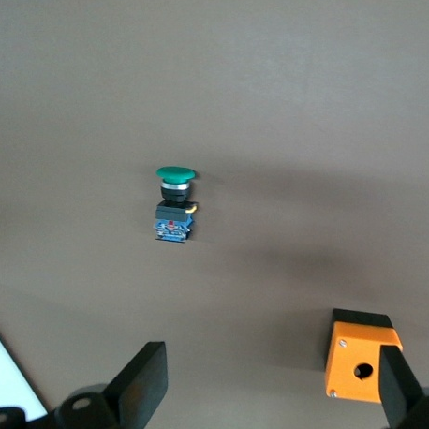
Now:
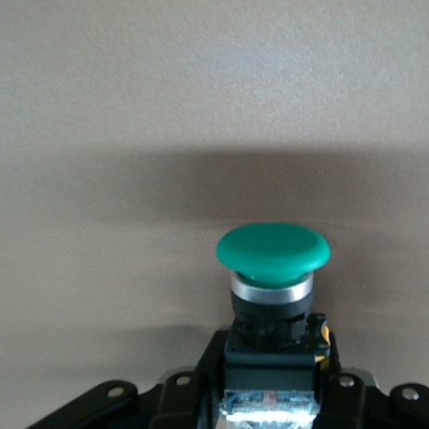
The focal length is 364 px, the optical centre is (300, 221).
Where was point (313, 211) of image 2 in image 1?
[193, 165]
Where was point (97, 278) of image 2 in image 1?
[111, 178]
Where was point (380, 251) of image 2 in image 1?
[216, 183]
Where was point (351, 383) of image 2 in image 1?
on the gripper
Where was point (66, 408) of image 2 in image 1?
on the gripper
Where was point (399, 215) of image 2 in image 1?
[224, 171]
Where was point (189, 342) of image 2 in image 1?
[142, 209]
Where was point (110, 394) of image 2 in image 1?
on the gripper
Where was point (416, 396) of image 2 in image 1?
on the gripper
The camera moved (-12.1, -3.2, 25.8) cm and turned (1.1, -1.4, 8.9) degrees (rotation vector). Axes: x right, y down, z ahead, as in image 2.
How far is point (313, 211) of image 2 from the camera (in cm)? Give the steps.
In image 1: (193, 165)
Lens distortion: small
With the camera's turn undone = (193, 165) rotated by (-1.1, 1.4, -8.9) degrees = (196, 189)
Parallax in x = 196 - 313 = -117 px
Pixels from centre = 196 - 300 = -104 px
Depth = (focal length · move right - pixels from centre · move ahead) / parallax = (364 · (-12.1) - (-104) · 25.8) / (-117) = (-4404.4 - (-2683.2)) / (-117) = -1721.2 / (-117) = 14.7 cm
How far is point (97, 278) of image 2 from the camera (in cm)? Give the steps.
In image 1: (111, 178)
Lens distortion: small
With the camera's turn undone = (111, 178) rotated by (-1.1, 1.4, -8.9) degrees = (119, 214)
Parallax in y = 214 - 278 = -64 px
Pixels from centre = 214 - 221 = -7 px
Depth = (focal length · move down - pixels from centre · move ahead) / parallax = (364 · (-3.2) - (-7) · 25.8) / (-64) = (-1164.8 - (-180.6)) / (-64) = -984.2 / (-64) = 15.4 cm
